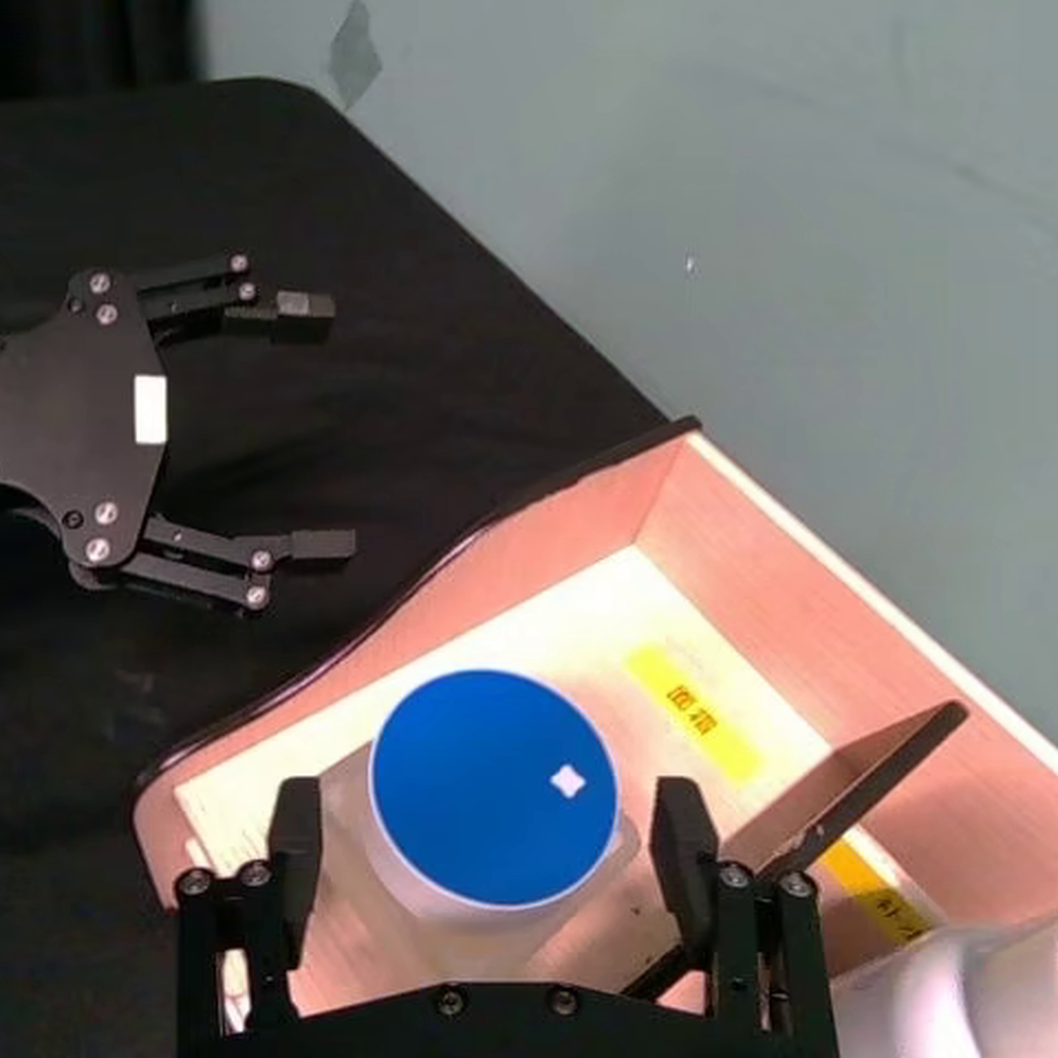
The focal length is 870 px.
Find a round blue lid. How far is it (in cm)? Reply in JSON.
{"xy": [490, 770], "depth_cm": 16.2}
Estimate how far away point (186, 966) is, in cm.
12.2
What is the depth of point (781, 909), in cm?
13.1
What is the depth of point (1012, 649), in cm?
38.1
